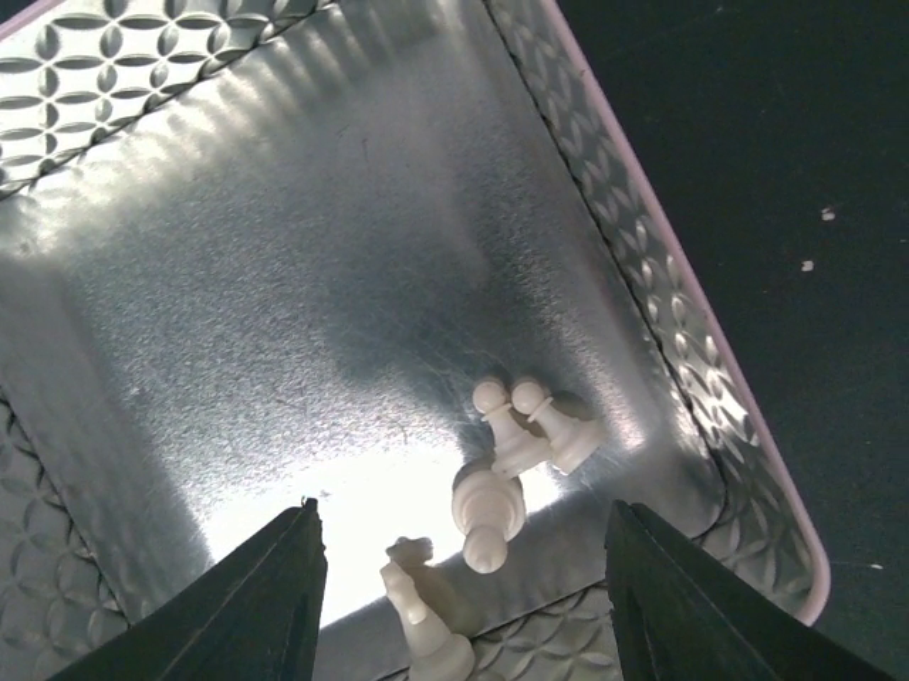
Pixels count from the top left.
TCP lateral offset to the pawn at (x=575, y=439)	right by 28 mm
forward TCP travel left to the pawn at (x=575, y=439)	42 mm
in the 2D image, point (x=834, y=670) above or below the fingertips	below
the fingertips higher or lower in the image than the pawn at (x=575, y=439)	lower
